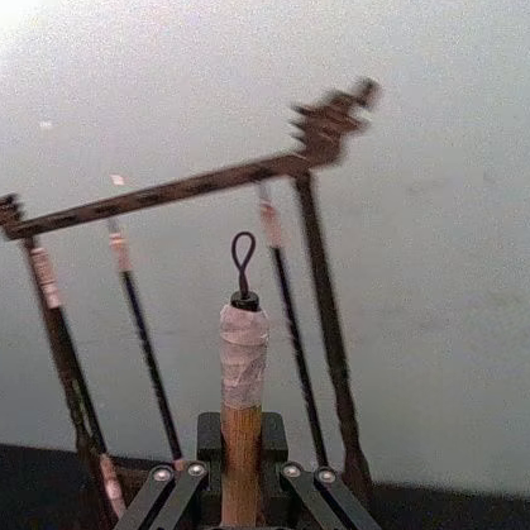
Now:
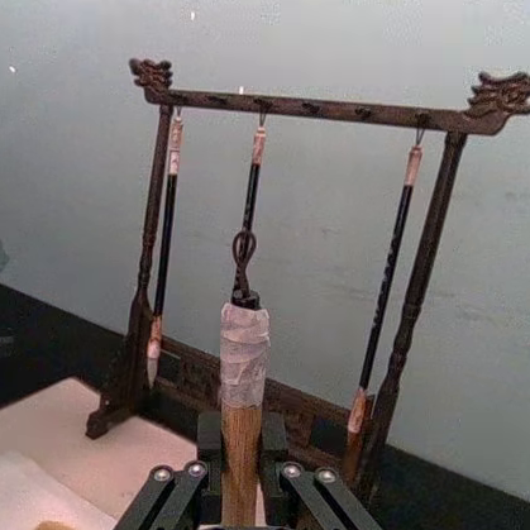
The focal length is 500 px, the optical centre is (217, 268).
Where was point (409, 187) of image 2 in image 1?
[275, 249]
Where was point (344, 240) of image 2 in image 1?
[274, 290]
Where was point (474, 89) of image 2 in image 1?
[296, 123]
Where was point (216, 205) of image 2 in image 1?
[141, 297]
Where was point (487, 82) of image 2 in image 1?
[308, 113]
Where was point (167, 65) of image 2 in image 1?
[11, 198]
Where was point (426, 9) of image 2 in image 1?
[252, 38]
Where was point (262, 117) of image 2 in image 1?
[111, 222]
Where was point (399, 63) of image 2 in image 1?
[249, 99]
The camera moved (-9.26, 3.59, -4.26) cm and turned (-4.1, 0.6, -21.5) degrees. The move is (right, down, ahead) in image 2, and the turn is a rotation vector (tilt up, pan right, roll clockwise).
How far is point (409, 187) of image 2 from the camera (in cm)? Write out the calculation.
In image 1: (275, 249)
Lens distortion: small
Corrected for the turn = (275, 249) rotated by (4.1, -0.6, 21.5) degrees = (280, 236)
Parallax in x = 280 - 409 = -129 px
Pixels from centre = 280 - 217 = 63 px
Depth = (focal length * move right - pixels from centre * move ahead) / parallax = (500 * (-9.26) - 63 * (-4.26)) / (-129) = (-4630 - (-268.38)) / (-129) = -4361.62 / (-129) = 33.8 cm
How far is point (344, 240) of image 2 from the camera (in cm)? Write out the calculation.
In image 1: (274, 290)
Lens distortion: small
Corrected for the turn = (274, 290) rotated by (4.1, -0.6, 21.5) degrees = (263, 273)
Parallax in x = 263 - 344 = -81 px
Pixels from centre = 263 - 217 = 46 px
Depth = (focal length * move right - pixels from centre * move ahead) / parallax = (500 * (-9.26) - 46 * (-4.26)) / (-81) = (-4630 - (-195.96)) / (-81) = -4434.04 / (-81) = 54.7 cm
